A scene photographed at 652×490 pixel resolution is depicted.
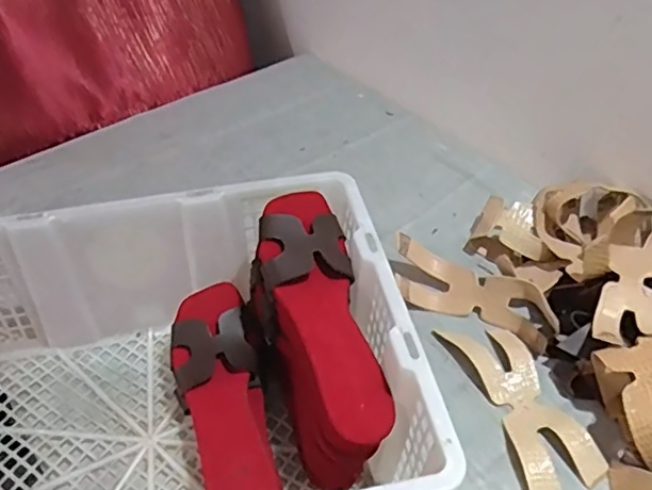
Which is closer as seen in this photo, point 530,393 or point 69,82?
point 530,393

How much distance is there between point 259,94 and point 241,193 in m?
0.437

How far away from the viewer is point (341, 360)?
51.2 centimetres

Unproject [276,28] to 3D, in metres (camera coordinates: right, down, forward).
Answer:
(-0.089, -0.390, 1.113)

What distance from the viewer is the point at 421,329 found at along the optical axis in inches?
26.94

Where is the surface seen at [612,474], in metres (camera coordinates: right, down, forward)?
(0.256, 0.206, 0.555)

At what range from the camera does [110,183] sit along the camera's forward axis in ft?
2.881

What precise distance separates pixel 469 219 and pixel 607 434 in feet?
1.060

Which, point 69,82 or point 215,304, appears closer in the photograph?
point 215,304

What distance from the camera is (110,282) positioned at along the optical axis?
65.1 centimetres

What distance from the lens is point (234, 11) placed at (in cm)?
107.4

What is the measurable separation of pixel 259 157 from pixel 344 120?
0.501ft

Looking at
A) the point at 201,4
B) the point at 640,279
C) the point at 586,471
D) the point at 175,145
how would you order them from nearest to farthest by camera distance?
the point at 586,471 → the point at 640,279 → the point at 175,145 → the point at 201,4

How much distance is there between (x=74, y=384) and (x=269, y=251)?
261 mm

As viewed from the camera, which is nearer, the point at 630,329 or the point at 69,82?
the point at 630,329

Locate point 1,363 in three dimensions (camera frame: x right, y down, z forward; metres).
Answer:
(-0.346, 0.127, 0.661)

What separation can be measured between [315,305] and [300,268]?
0.126 feet

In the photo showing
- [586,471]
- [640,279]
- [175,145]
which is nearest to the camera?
[586,471]

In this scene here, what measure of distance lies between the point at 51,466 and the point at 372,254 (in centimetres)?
35.7

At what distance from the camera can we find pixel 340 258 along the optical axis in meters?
0.575

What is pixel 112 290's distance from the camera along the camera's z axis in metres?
0.657

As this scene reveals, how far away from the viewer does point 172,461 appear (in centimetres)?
58.0

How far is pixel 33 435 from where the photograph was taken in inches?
23.63
